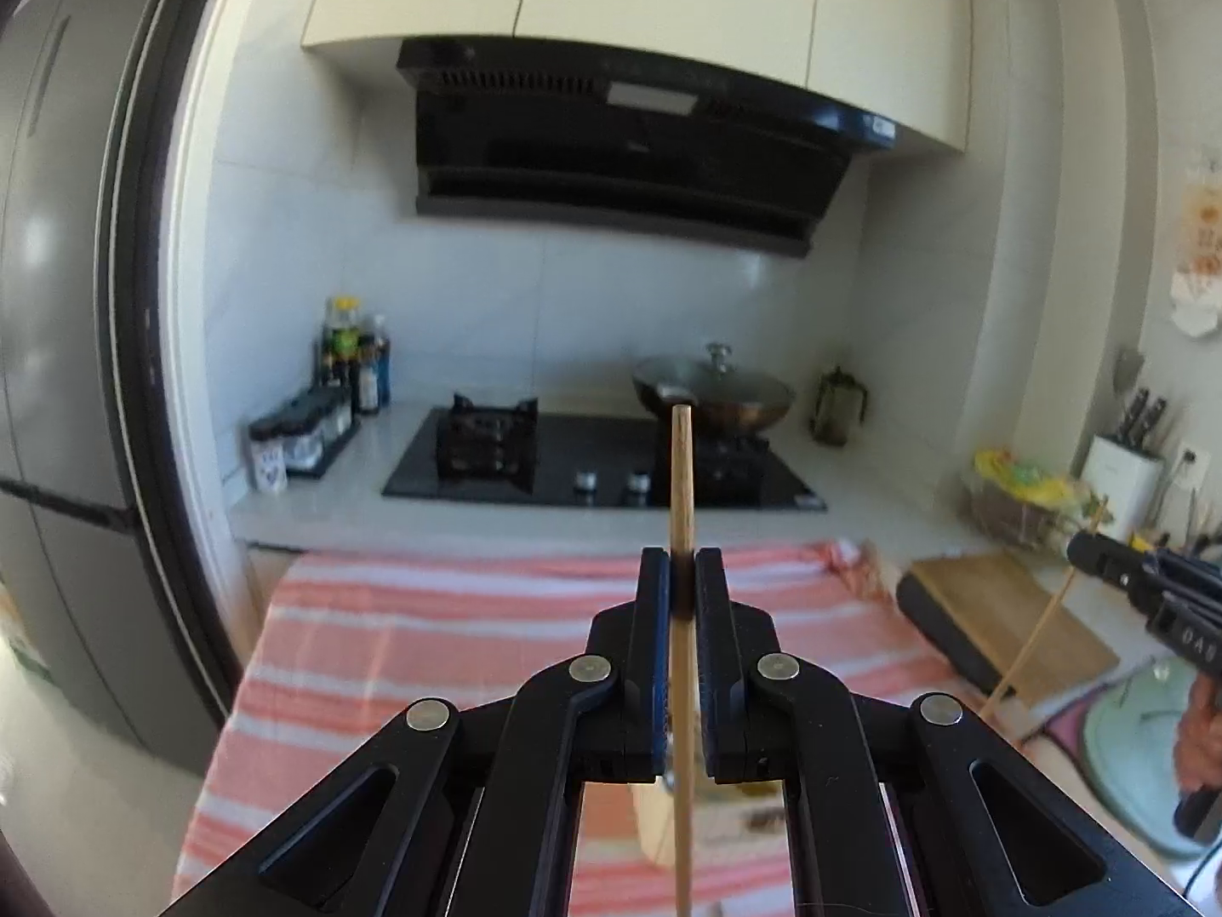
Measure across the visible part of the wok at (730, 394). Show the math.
Real span ~ 30.5 cm
Edge pixels: (640, 362), (785, 414)
Span in the image = sqrt((785 - 640)**2 + (414 - 362)**2) = 154 px
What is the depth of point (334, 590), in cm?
56.1
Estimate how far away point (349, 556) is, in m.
0.61
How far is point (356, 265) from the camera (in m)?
1.00
